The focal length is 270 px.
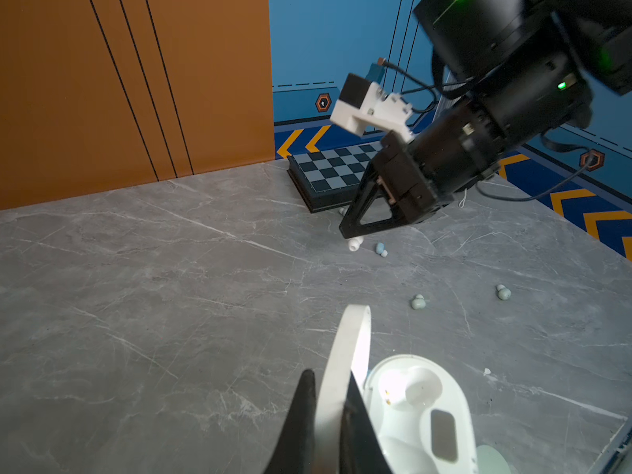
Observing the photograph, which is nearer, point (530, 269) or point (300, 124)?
point (530, 269)

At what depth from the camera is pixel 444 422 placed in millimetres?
95

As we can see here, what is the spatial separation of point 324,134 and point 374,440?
738mm

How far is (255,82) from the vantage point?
569 millimetres

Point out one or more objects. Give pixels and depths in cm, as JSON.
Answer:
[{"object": "open white case", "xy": [416, 406], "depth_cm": 10.0}]

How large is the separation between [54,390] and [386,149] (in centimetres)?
43.2

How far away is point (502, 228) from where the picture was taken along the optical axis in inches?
22.09

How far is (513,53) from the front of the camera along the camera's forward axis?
17.6 cm

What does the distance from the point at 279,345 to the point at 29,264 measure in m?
0.403

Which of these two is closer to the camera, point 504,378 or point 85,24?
point 504,378

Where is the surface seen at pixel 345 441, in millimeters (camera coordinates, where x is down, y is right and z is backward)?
(45, 7, -64)

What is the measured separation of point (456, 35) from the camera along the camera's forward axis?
163mm

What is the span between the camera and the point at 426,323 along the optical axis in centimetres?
39.8

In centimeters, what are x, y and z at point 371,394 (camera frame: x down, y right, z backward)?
(5.7, 2.2, -10.3)

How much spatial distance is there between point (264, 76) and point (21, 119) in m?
0.414

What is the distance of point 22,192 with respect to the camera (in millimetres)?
511

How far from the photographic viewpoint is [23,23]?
15.27 inches

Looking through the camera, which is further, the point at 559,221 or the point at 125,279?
the point at 559,221
